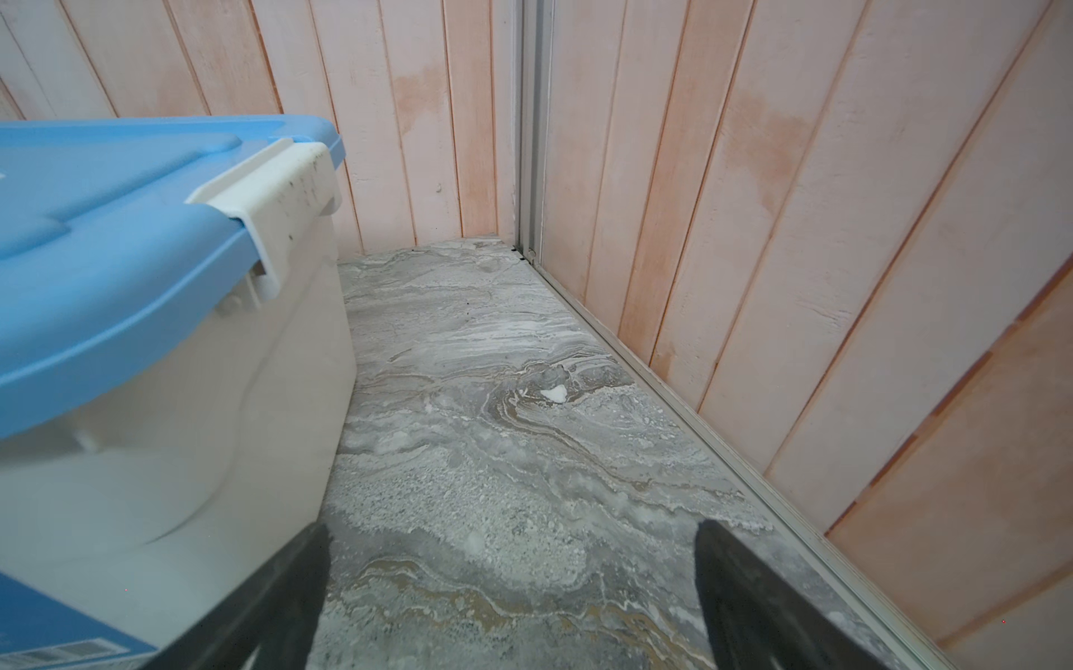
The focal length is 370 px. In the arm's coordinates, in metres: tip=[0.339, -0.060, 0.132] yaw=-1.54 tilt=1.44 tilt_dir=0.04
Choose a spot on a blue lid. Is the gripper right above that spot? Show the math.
Blue lid: at (116, 232)
Where the gripper would land: below the picture
Error right in the picture: about -0.104 m
Error up in the picture: about 0.049 m
Picture right, in the arm's axes = (cos(yaw), sin(yaw)) = (cos(-1.54), sin(-1.54)) = (0.031, -1.000)
Picture up, in the arm's axes = (-sin(yaw), cos(yaw)) = (1.000, 0.031)
Move = error right * picture right + error up * picture up = -0.104 * (0.031, -1.000) + 0.049 * (1.000, 0.031) = (0.046, 0.106) m
New position = tip + move = (0.339, -0.060) + (0.046, 0.106) = (0.385, 0.046) m
Distance to move = sqrt(0.046^2 + 0.106^2) = 0.116 m
Lined up (within 0.02 m)? 0.116 >= 0.02, so no
